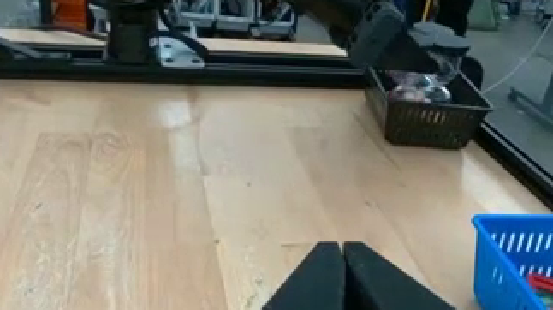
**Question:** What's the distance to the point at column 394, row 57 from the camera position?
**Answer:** Maybe 50.6 cm.

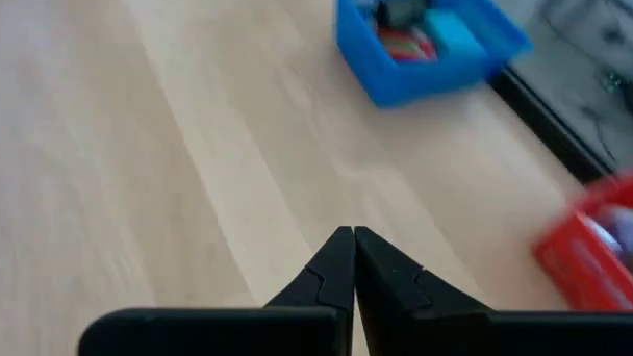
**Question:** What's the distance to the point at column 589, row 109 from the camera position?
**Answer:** Maybe 182.2 cm.

